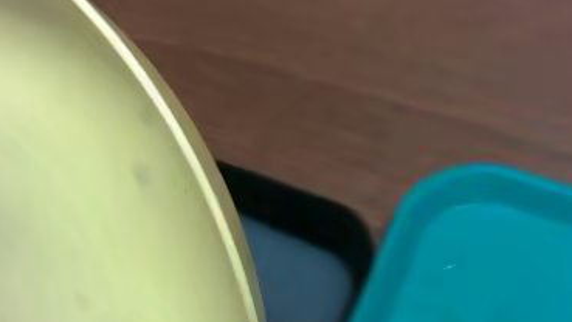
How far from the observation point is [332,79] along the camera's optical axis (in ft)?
1.092

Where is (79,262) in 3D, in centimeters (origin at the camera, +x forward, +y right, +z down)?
(10.9, -4.6, 2.2)

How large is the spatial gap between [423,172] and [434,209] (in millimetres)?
27

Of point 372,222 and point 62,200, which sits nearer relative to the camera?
point 62,200

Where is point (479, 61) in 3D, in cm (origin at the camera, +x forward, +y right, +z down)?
(33.2, 12.5, -6.5)

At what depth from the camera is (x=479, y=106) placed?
30.9 cm

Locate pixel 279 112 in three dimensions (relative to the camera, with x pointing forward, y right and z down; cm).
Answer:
(32.0, -0.4, -3.1)

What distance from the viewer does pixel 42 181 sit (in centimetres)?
10.8

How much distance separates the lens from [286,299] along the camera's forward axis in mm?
242

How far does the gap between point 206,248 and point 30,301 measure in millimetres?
50

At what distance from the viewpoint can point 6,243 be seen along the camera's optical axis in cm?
11.3

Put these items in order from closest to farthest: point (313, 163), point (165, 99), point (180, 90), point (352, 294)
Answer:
point (165, 99) → point (352, 294) → point (313, 163) → point (180, 90)

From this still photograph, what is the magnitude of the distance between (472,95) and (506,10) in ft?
0.290

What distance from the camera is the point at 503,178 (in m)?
0.261

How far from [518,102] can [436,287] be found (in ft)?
0.442

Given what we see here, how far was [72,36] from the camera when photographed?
9.9 centimetres

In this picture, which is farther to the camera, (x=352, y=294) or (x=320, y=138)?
(x=320, y=138)

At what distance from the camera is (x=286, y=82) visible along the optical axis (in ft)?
1.097

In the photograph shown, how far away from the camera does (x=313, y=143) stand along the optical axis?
30.3cm

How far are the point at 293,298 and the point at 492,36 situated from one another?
0.226 m

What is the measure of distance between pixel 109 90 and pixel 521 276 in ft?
0.710

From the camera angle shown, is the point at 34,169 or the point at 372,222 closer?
the point at 34,169

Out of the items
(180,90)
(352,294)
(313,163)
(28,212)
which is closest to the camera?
(28,212)
